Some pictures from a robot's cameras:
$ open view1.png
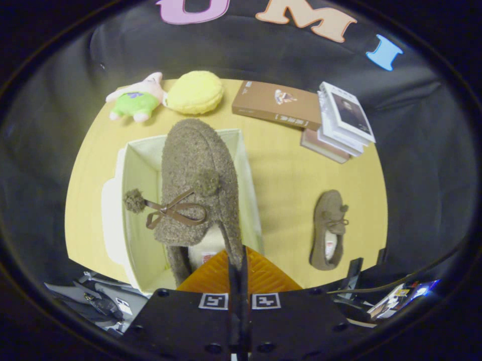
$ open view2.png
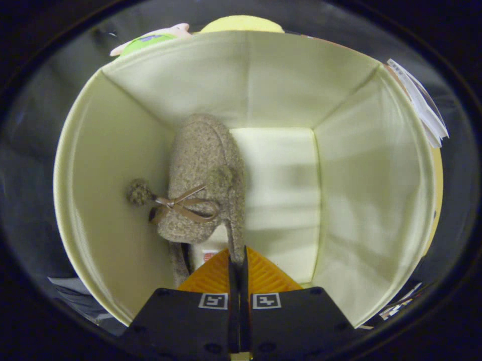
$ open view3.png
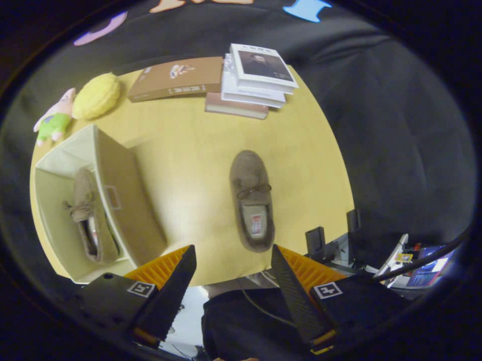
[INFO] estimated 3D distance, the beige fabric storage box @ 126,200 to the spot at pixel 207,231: 0.192 meters.
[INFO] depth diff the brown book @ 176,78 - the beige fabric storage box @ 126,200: 0.110 meters.
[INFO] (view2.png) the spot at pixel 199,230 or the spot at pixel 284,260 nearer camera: The spot at pixel 199,230.
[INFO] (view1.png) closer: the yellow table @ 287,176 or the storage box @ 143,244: The storage box.
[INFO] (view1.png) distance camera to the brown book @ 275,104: 0.432 meters.
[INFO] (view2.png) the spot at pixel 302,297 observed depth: 0.055 meters.
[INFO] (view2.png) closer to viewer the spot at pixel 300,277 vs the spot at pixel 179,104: The spot at pixel 179,104.
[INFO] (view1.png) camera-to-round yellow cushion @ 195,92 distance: 0.387 meters.
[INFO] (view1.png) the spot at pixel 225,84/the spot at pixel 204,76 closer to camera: The spot at pixel 204,76.
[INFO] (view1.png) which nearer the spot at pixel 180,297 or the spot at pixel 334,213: The spot at pixel 180,297.
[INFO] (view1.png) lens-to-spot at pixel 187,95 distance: 0.387 meters.
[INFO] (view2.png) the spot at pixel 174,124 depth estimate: 0.182 meters.
